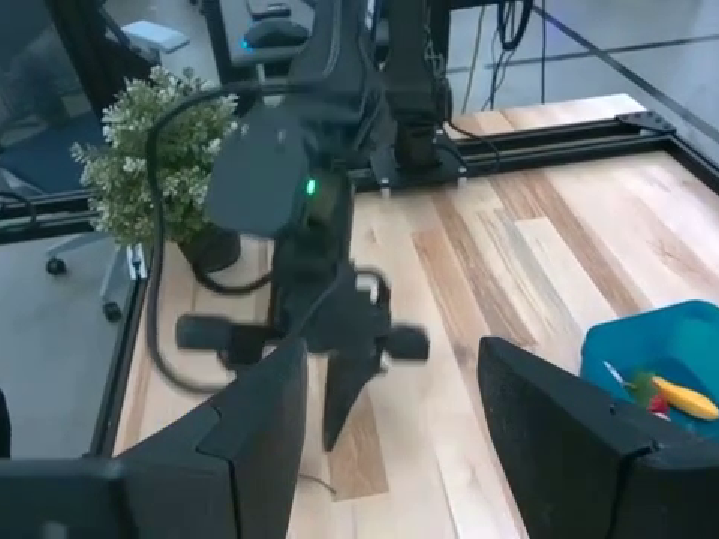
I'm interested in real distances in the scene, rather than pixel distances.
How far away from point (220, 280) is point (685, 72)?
11.020 ft

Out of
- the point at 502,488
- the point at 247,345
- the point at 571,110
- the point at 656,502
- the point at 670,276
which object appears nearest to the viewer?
the point at 656,502

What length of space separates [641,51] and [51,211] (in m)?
3.602

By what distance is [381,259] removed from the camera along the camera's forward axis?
1.896 feet

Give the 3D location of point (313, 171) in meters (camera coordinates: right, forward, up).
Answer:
(-0.027, 0.286, 0.058)

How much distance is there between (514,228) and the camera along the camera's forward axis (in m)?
0.606

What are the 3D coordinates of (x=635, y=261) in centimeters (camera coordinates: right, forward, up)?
(31.3, 55.5, 0.9)

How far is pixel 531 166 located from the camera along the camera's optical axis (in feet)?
2.298

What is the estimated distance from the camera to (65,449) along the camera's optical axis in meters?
1.352

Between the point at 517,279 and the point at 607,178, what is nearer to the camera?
the point at 517,279

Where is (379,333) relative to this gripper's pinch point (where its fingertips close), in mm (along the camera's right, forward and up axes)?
(5, 199, -21)

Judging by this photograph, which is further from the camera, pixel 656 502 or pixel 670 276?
pixel 670 276

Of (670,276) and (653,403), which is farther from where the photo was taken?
(670,276)

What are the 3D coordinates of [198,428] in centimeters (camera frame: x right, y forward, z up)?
(-2.2, 6.4, -2.2)

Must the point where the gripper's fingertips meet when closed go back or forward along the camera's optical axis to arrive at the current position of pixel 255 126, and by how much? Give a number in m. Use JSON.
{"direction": "forward", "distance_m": 0.168}

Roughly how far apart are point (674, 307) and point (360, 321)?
29.8 cm

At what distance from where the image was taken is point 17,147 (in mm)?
1557

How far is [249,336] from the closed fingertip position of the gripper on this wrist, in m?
0.235

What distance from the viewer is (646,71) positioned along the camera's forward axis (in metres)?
2.960

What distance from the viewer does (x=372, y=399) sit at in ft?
1.460

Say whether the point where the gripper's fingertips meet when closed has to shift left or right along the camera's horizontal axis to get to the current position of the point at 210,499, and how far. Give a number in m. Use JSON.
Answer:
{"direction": "left", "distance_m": 0.023}

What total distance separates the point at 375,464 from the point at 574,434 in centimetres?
35.9

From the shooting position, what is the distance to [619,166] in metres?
0.690

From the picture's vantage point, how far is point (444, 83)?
58.7cm

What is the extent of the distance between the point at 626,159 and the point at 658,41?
3.224m

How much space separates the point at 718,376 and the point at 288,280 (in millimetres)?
378

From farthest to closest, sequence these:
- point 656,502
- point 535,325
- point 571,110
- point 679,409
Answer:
point 571,110
point 535,325
point 679,409
point 656,502
